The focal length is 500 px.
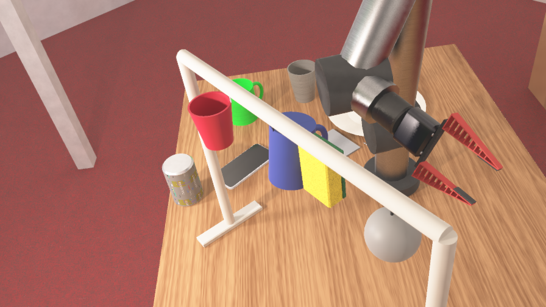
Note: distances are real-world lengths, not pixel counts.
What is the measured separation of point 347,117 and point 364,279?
51.5 centimetres

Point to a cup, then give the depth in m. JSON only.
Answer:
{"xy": [303, 81], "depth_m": 1.395}

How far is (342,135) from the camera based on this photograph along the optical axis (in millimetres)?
1313

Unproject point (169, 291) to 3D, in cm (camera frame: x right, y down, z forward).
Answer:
(-21.0, 28.0, 102.2)

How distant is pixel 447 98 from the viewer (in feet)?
4.52

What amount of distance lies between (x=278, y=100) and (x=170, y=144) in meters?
1.20

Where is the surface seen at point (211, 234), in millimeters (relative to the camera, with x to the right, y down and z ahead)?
(-136, 179, 1106)

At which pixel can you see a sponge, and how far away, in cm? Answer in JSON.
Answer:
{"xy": [322, 178], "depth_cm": 65.3}

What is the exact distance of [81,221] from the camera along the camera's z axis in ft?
7.26

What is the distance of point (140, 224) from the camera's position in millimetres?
2151

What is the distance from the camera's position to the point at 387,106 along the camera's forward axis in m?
0.78

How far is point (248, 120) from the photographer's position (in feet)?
4.61

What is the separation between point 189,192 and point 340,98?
506 mm

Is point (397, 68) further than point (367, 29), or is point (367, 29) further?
point (397, 68)

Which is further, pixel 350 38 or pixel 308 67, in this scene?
pixel 308 67

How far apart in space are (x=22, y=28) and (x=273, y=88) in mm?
1136

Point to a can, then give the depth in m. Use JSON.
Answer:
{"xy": [183, 179], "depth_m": 1.140}

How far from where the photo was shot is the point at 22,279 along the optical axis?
79.10 inches

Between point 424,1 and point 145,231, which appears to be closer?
point 424,1

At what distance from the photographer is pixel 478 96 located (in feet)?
4.49
